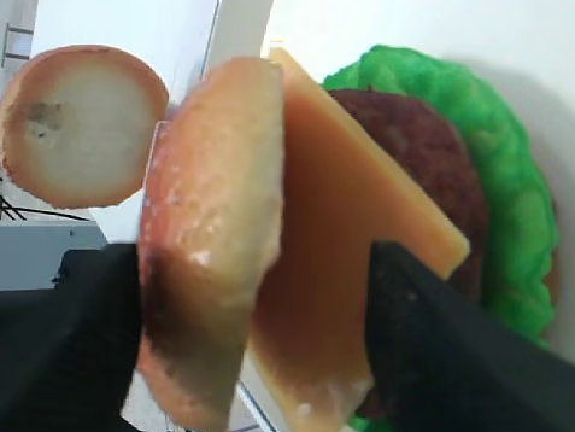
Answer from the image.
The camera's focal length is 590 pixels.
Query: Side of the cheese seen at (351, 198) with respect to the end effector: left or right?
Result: right
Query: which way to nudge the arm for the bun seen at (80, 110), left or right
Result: left
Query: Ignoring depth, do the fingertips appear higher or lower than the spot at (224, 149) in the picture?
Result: lower
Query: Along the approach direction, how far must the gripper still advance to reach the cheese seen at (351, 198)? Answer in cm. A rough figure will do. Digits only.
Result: 1
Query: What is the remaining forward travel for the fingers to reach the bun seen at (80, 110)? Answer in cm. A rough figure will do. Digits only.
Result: 20
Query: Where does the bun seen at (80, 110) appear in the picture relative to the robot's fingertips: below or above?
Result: above
